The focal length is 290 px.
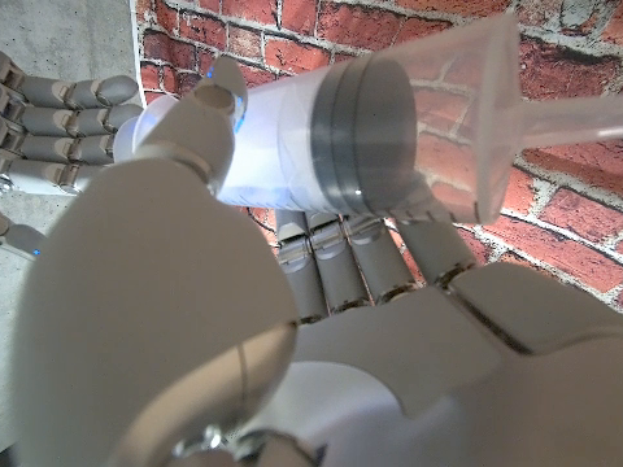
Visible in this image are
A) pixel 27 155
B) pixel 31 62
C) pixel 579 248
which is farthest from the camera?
pixel 31 62

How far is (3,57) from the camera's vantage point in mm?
204

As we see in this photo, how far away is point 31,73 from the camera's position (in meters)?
0.64

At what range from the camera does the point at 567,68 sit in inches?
14.54

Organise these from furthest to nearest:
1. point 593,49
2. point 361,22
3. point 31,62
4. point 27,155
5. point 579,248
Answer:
1. point 31,62
2. point 361,22
3. point 579,248
4. point 593,49
5. point 27,155

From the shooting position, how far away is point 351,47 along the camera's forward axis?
1.795 feet

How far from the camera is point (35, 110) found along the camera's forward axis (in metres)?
0.21

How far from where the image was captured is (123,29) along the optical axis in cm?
73.1

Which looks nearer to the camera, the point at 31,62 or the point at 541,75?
the point at 541,75

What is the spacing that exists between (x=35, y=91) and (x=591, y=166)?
1.880 feet

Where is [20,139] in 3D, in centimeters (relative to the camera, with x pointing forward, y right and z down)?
(20.8, -21.0, -6.2)

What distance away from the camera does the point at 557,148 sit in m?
0.38

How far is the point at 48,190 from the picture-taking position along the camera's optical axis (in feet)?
0.68

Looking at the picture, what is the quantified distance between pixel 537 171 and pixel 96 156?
0.50 metres

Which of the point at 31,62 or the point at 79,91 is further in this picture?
the point at 31,62

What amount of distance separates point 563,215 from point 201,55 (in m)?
0.85

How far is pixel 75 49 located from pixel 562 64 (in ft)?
3.09

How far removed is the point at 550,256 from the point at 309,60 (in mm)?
559

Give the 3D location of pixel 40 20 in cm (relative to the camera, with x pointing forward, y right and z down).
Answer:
(61.7, -57.2, -41.4)

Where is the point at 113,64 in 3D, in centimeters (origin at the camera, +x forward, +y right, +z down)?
(74.9, -50.9, -40.0)

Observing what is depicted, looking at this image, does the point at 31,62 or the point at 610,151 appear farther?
the point at 31,62

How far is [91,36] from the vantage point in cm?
69.4

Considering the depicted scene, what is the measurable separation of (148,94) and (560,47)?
34.30 inches
